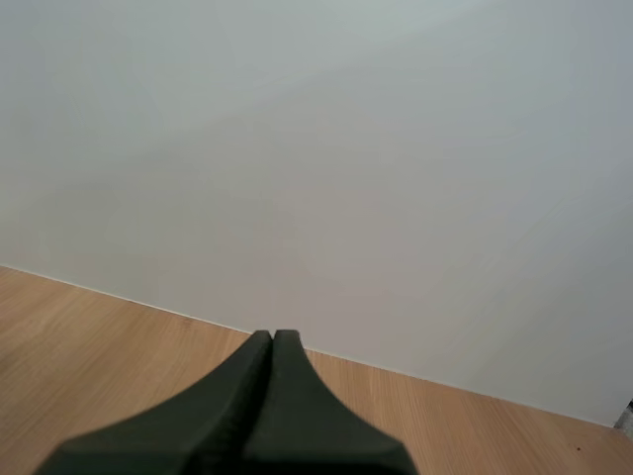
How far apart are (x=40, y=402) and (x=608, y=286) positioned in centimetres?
54.4

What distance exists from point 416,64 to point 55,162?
366 mm

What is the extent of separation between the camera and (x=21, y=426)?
26.6 cm

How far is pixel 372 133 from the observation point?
0.363 meters

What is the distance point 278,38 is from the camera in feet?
1.108

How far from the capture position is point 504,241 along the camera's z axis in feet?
1.302

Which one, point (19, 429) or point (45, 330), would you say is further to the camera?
point (45, 330)

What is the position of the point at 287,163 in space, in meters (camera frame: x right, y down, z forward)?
(-0.031, -0.076, 0.376)

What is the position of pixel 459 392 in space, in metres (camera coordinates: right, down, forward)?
(0.166, 0.179, 0.452)

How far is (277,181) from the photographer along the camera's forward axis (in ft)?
1.255

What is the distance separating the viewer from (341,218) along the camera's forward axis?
0.393 m

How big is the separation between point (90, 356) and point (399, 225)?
31.6cm

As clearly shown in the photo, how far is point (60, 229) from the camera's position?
1.348ft

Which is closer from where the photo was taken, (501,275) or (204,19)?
(204,19)

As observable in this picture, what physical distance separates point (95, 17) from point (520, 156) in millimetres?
411

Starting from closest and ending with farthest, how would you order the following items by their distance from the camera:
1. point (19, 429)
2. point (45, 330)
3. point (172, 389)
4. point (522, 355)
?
point (19, 429) → point (172, 389) → point (45, 330) → point (522, 355)

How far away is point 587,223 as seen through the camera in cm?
38.8

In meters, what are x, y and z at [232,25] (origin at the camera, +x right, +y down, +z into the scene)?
(-0.076, -0.191, 0.336)

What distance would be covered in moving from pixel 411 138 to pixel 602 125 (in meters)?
0.177

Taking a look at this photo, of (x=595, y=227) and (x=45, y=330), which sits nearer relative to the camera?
(x=45, y=330)

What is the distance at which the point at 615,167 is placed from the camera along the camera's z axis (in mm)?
368

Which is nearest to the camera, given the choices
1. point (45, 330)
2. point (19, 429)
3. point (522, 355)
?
point (19, 429)

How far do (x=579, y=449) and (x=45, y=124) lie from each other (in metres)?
0.653
